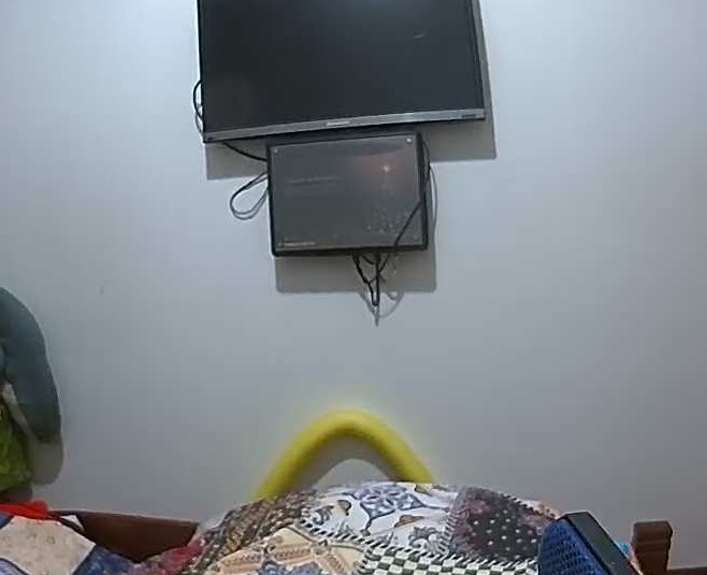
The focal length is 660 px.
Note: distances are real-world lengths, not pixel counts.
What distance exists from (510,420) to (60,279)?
1308mm

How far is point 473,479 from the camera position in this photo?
64.89 inches

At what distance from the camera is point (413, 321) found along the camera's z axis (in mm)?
1657

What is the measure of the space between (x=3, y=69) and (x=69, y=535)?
1.484m

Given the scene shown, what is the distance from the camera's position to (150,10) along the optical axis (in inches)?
68.09

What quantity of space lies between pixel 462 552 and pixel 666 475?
108.3 centimetres

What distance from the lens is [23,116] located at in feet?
5.927

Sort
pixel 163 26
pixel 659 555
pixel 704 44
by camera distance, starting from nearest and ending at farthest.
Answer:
pixel 659 555 → pixel 704 44 → pixel 163 26

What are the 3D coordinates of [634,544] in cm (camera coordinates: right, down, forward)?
(47.4, 40.5, 96.6)

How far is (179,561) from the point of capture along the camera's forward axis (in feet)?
2.669

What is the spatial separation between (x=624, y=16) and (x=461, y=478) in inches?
49.91

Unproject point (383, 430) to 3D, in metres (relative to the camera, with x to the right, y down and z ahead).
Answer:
(0.079, 0.360, 1.665)

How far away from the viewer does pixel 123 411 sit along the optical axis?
178.8 centimetres

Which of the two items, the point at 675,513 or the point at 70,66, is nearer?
the point at 675,513

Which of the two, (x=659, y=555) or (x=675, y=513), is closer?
(x=659, y=555)

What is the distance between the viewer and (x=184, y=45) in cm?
171.7

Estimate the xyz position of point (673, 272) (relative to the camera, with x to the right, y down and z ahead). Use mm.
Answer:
(808, -49, 1541)

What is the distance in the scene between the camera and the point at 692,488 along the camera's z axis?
155.9cm

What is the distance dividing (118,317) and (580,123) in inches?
52.66

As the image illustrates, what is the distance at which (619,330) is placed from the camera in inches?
61.91

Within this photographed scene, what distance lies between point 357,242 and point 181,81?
67.2 centimetres

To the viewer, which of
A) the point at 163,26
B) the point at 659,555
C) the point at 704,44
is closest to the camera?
the point at 659,555

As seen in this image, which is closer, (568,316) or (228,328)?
(568,316)
